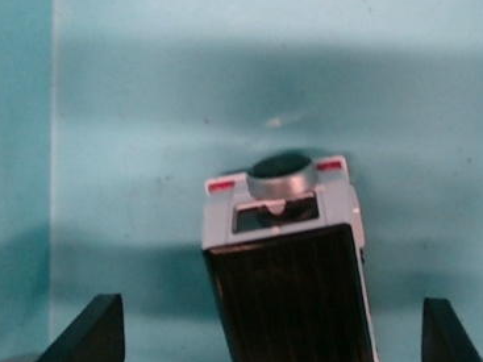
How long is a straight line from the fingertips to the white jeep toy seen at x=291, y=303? ~1.7 cm
